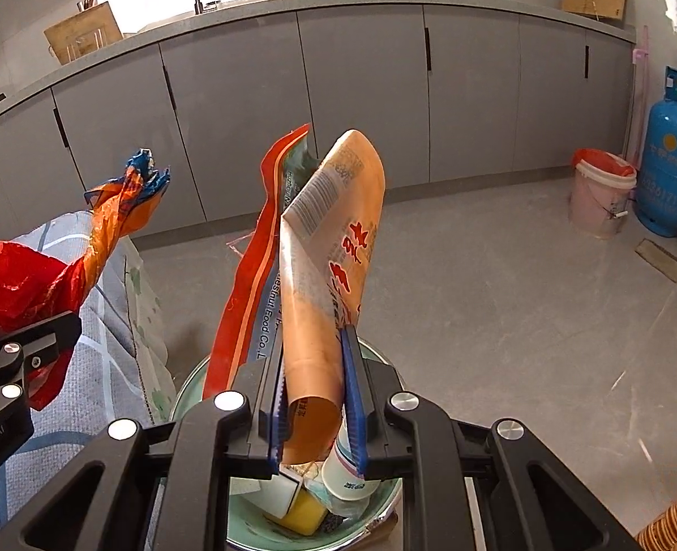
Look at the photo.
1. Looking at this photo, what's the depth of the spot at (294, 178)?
15.8 centimeters
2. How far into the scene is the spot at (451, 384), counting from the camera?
70.9 centimeters
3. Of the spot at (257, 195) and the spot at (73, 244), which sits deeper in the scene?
The spot at (257, 195)
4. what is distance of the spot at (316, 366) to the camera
8.9 centimeters
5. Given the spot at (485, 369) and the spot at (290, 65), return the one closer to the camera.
The spot at (485, 369)
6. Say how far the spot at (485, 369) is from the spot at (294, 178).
71.3 centimeters
